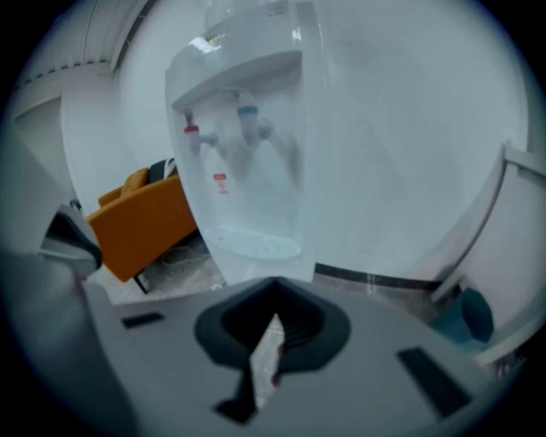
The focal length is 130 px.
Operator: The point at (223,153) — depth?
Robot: 21.2 cm
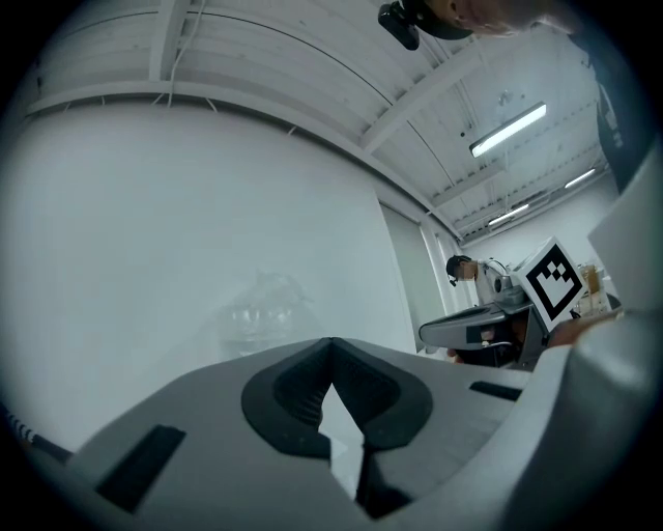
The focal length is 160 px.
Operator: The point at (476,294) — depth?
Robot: 306.5 cm
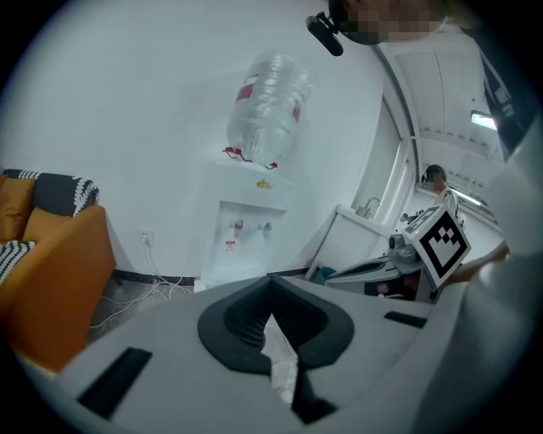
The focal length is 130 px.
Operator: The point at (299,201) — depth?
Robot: 84.9 cm
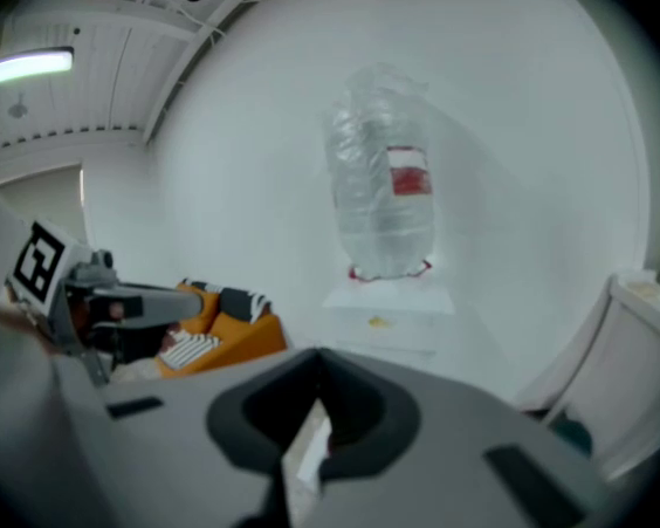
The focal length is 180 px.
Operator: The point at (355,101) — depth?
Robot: 31.7 cm
